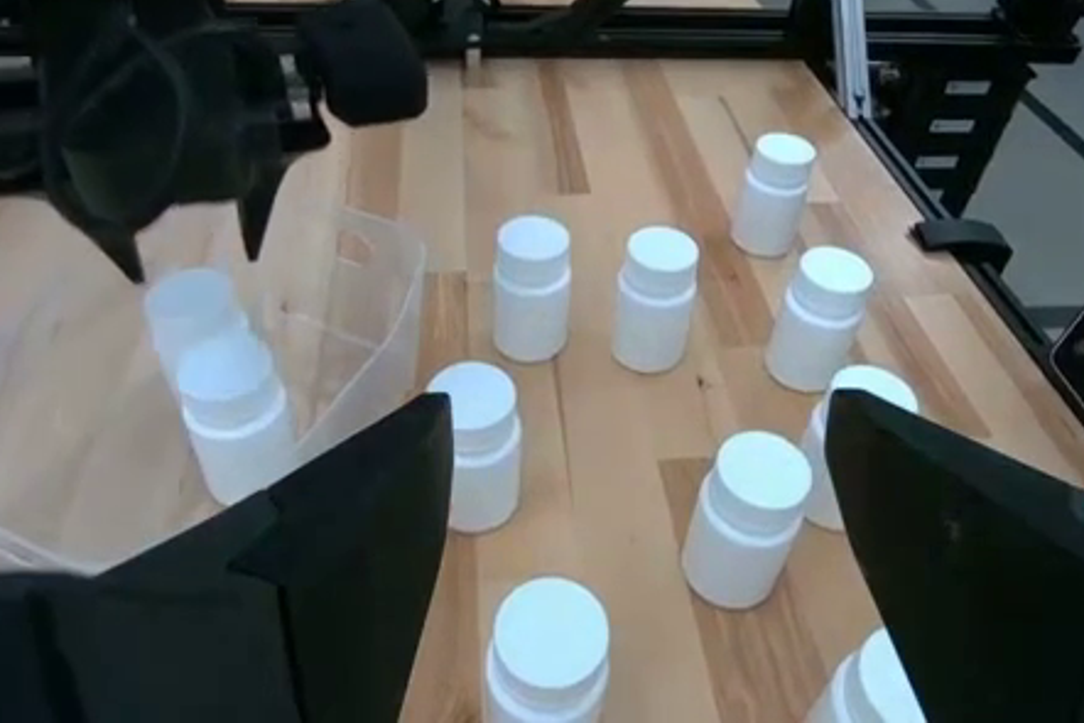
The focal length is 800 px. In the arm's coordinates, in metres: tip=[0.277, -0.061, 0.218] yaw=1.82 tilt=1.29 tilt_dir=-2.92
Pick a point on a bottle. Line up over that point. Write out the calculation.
Bottle: at (754, 491)
Where the gripper would land: below the picture
Error right in the picture ≈ 0.066 m
Error up in the picture ≈ 0.112 m
Picture right, in the arm's axes = (cos(yaw), sin(yaw)) = (cos(1.82), sin(1.82)) = (-0.247, 0.969)
Picture up, in the arm's axes = (-sin(yaw), cos(yaw)) = (-0.969, -0.247)
Move = error right * picture right + error up * picture up = 0.066 * (-0.247, 0.969) + 0.112 * (-0.969, -0.247) = (-0.125, 0.036) m
Goal = tip + move = (0.277, -0.061) + (-0.125, 0.036) = (0.152, -0.025) m
Distance to move = sqrt((-0.125)^2 + 0.036^2) = 0.130 m
Lined up before the move (within 0.02 m)? 0.130 >= 0.02, so no
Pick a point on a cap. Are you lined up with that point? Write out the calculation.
Cap: at (481, 390)
Where the gripper would land: below the picture
Error right in the picture ≈ -0.037 m
Error up in the picture ≈ 0.154 m
Picture right, in the arm's axes = (cos(yaw), sin(yaw)) = (cos(1.82), sin(1.82)) = (-0.247, 0.969)
Picture up, in the arm's axes = (-sin(yaw), cos(yaw)) = (-0.969, -0.247)
Move = error right * picture right + error up * picture up = -0.037 * (-0.247, 0.969) + 0.154 * (-0.969, -0.247) = (-0.140, -0.074) m
Goal = tip + move = (0.277, -0.061) + (-0.140, -0.074) = (0.137, -0.135) m
Distance to move = sqrt((-0.140)^2 + (-0.074)^2) = 0.158 m
Lined up (within 0.02 m)? 0.158 >= 0.02, so no
